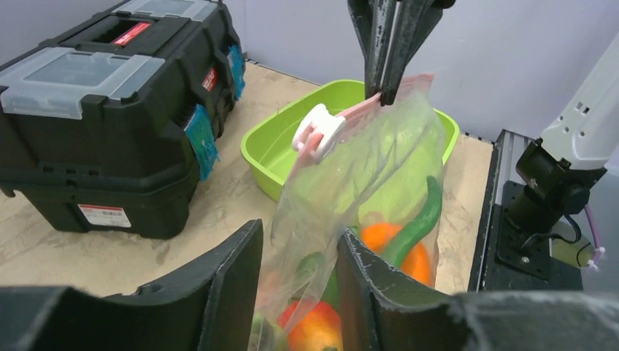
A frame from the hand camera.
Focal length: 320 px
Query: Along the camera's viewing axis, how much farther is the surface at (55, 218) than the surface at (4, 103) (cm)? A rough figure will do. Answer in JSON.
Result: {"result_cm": 11}
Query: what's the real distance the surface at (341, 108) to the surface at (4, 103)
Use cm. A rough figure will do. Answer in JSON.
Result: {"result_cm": 54}
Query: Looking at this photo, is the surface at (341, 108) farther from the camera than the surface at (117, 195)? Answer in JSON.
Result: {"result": true}
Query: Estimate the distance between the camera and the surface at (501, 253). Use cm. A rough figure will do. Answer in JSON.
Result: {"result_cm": 45}
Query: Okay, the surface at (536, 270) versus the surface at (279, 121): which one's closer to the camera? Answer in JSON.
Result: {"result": "surface at (536, 270)"}
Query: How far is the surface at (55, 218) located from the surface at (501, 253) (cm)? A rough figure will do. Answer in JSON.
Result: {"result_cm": 61}
